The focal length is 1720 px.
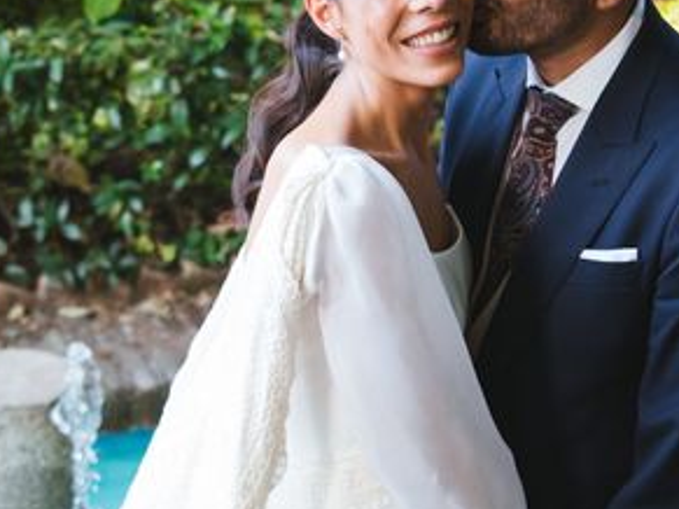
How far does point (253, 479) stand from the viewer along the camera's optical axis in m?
2.23

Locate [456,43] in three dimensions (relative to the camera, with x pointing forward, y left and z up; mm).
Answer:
(2325, -156, 282)

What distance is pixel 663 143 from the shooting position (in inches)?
89.5

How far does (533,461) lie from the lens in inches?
96.8

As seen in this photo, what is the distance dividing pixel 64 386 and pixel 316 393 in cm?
205

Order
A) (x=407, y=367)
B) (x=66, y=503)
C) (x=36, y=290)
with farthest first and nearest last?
(x=36, y=290) > (x=66, y=503) > (x=407, y=367)

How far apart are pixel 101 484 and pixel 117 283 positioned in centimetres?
90

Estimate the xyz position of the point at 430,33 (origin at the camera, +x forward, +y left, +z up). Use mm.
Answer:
(2304, -120, 292)

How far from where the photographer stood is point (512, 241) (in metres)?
2.49

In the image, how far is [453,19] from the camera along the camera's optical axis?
2308 millimetres

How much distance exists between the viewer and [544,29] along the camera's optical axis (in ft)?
7.72

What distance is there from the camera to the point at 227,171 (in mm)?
5909

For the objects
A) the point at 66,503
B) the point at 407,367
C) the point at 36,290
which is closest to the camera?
the point at 407,367

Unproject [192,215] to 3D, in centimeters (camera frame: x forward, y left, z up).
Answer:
(604, 52, 13)

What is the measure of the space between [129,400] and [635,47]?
3.19m

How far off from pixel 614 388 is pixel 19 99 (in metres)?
3.73

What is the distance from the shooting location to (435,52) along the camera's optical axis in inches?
91.1

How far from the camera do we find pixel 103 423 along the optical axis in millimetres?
5291

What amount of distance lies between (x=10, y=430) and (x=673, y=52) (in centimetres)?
232

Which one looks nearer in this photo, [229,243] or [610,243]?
[610,243]

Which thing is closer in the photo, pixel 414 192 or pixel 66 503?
pixel 414 192

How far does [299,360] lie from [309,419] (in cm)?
9

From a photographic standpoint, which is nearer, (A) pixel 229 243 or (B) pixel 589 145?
(B) pixel 589 145
